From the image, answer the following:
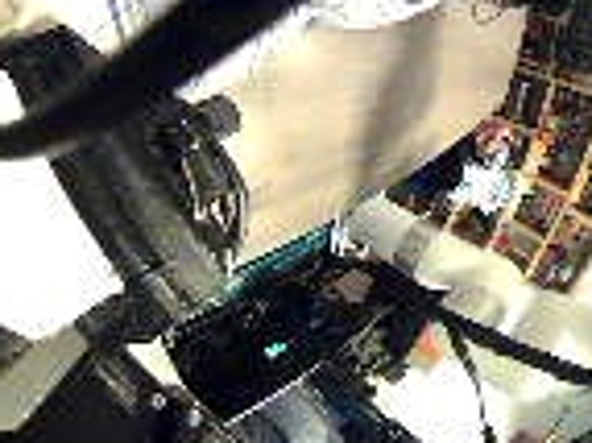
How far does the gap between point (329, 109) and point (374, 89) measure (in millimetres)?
73

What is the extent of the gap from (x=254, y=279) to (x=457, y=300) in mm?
315

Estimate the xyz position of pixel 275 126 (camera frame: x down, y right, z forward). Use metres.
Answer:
(-0.078, -0.016, 0.252)

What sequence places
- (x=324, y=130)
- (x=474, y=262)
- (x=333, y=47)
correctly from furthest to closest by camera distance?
1. (x=474, y=262)
2. (x=324, y=130)
3. (x=333, y=47)

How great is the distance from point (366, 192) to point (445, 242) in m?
0.177

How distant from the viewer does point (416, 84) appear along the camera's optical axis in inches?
14.72

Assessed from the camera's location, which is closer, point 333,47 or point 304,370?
point 333,47

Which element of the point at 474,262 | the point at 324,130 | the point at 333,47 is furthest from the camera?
the point at 474,262

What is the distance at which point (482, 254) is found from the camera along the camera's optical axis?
0.468 metres

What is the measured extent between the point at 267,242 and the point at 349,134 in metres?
0.145

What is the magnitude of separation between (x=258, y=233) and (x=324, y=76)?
16.4 cm

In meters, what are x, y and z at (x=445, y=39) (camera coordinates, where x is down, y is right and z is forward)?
(-0.242, 0.219, 0.374)

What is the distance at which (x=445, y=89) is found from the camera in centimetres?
44.4

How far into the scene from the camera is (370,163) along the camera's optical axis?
392 millimetres

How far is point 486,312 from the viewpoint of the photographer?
42.2cm

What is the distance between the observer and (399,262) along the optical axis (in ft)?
1.724

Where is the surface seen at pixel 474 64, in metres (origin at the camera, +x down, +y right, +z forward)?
(-0.268, 0.337, 0.490)

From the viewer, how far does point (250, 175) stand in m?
0.263

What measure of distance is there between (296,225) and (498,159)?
172.3 cm

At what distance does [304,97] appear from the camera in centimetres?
25.6

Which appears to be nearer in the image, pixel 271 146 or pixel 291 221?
pixel 271 146

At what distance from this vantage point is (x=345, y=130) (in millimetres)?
321

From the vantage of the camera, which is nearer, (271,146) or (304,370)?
(271,146)
